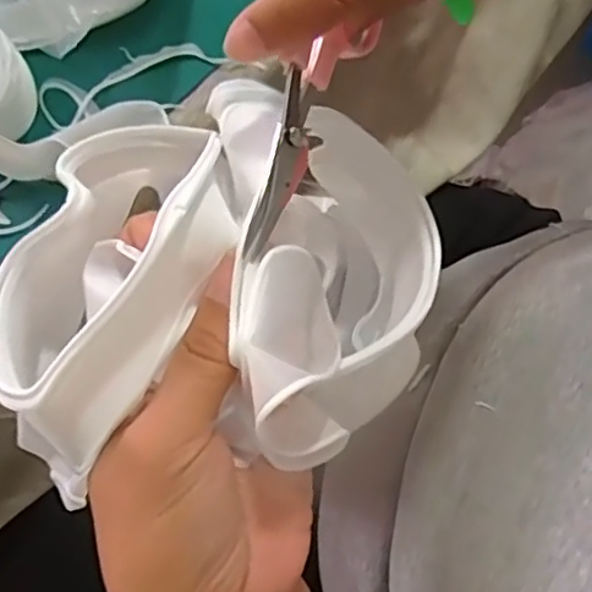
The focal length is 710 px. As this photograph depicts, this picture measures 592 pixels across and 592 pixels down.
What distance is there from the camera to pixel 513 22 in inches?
18.91

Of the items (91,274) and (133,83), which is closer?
(91,274)

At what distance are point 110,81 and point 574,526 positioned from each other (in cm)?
30.4

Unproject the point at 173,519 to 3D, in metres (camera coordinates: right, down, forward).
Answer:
(-0.033, 0.060, 0.194)

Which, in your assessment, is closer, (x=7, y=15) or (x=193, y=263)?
(x=193, y=263)

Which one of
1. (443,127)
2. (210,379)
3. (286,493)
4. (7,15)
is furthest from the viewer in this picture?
(443,127)

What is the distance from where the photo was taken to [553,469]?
0.23 metres

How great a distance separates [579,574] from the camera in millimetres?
206

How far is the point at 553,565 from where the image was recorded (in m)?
0.21

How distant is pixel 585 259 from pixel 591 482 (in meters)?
0.15

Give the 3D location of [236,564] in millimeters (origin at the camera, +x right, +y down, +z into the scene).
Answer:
(-17, 77, 207)

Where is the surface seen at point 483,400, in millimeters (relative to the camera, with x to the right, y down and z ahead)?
(86, 48, 323)

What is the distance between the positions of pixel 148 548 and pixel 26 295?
0.311 ft

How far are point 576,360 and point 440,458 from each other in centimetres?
10.3

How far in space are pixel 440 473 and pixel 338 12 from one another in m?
0.21

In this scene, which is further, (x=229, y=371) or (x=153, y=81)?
(x=153, y=81)

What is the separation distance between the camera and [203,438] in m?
0.20

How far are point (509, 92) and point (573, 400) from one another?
1.017ft

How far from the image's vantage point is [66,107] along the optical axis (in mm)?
376

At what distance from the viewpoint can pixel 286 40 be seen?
0.666 ft

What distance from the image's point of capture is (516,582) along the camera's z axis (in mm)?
218

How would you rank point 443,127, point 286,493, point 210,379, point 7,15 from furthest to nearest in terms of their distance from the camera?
point 443,127, point 7,15, point 286,493, point 210,379

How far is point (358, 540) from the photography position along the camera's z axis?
1.179ft
